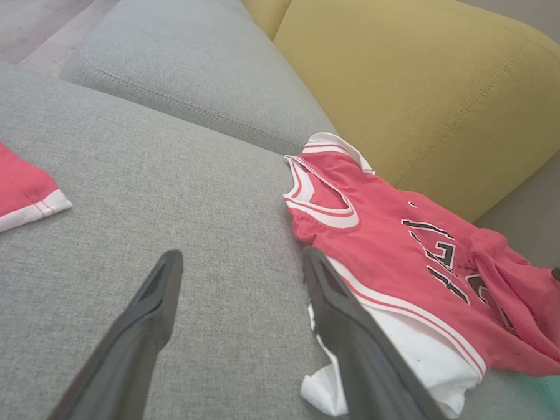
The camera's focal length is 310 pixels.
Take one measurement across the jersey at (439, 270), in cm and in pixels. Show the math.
True size: about 33.7 cm
Edges: (323, 133), (526, 373)
Size in the image = sqrt((526 - 323)^2 + (373 - 133)^2) = 314 px
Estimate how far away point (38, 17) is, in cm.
129.1
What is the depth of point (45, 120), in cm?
23.3
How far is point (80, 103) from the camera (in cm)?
27.9
